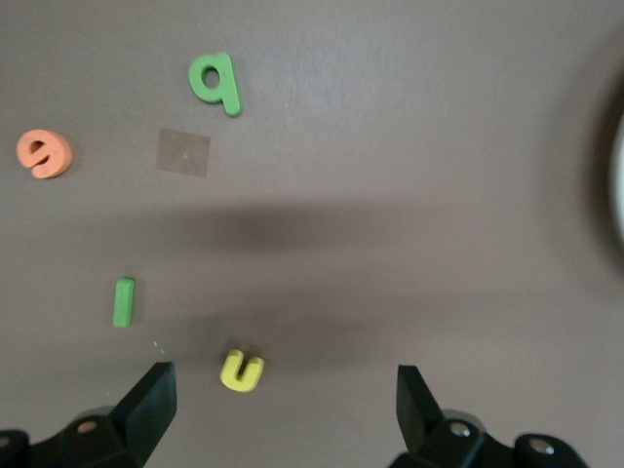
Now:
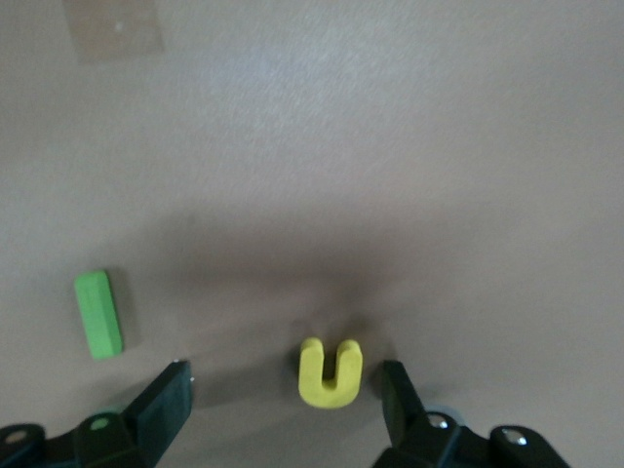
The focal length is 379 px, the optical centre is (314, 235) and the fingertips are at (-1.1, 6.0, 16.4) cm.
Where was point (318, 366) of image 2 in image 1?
[235, 366]
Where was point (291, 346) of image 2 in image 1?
[224, 351]
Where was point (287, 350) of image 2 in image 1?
[221, 353]
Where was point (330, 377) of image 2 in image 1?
[240, 374]
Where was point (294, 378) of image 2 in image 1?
[221, 368]
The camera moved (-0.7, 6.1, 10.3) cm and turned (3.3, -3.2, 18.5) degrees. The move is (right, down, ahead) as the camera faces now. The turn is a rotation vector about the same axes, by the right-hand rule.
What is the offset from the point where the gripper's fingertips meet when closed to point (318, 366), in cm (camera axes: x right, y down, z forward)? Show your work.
In image 1: (235, 366)
Lens distortion: small
Corrected for the turn = (235, 366) rotated by (-3.3, 3.2, -18.5) degrees = (305, 405)
Parallax in y = 405 - 366 = 39 px
Pixels from centre = 405 - 235 = 170 px
Depth = (focal length * move down - pixels from centre * move ahead) / parallax = (379 * 6.1 - 170 * 10.3) / 39 = (2311.9 - 1751) / 39 = 560.9 / 39 = 14.4 cm
Right of the camera = (x - centre x) * depth / focal length = (318 - 314) * 14.4 / 379 = 0.2 cm
Down from the camera = (y - centre y) * depth / focal length = (366 - 235) * 14.4 / 379 = 5.0 cm
From the fingertips = (right, down, depth) - fingertips = (0.2, 5.0, 14.4) - (-1.1, 6.0, 16.4) = (1.3, -1.0, -2.0) cm
Is that point where the fingertips would close? maybe
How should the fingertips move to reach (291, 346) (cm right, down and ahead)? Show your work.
In image 1: (224, 351)
Lens distortion: small
Corrected for the turn = (224, 351) rotated by (-3.3, 3.2, -18.5) degrees = (289, 393)
Parallax in y = 393 - 346 = 47 px
Pixels from centre = 393 - 235 = 158 px
Depth = (focal length * move down - pixels from centre * move ahead) / parallax = (379 * 6.1 - 158 * 10.3) / 47 = (2311.9 - 1627.4) / 47 = 684.5 / 47 = 14.6 cm
Right of the camera = (x - centre x) * depth / focal length = (291 - 314) * 14.6 / 379 = -0.9 cm
Down from the camera = (y - centre y) * depth / focal length = (346 - 235) * 14.6 / 379 = 4.3 cm
From the fingertips = (right, down, depth) - fingertips = (-0.9, 4.3, 14.6) - (-1.1, 6.0, 16.4) = (0.2, -1.7, -1.8) cm
Is that point where the fingertips would close? no
